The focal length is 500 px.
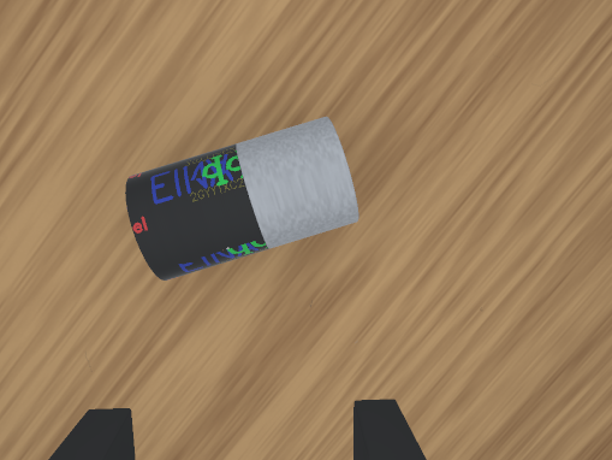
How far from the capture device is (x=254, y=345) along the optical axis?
17.7cm

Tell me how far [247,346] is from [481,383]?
8.9 centimetres

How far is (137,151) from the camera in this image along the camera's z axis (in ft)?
0.528

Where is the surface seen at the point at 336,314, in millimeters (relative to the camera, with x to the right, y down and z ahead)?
(11, 30, 177)

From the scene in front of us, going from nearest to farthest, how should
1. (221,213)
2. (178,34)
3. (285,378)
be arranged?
(221,213)
(178,34)
(285,378)

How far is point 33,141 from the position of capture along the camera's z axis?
15.8 centimetres

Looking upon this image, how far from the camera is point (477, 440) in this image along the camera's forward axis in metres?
0.191

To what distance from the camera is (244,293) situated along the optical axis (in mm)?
173

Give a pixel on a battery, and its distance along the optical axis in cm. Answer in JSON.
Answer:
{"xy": [242, 199], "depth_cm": 13.4}

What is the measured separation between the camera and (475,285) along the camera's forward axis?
0.587ft

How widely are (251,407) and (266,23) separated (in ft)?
0.435

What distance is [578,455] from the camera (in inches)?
7.72

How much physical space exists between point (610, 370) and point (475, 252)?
0.074m

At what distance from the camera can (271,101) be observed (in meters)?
0.161

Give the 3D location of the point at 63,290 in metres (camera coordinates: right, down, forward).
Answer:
(-0.082, 0.021, 0.168)

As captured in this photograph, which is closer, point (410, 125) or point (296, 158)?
point (296, 158)

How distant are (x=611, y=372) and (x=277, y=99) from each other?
162mm

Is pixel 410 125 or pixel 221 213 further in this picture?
pixel 410 125
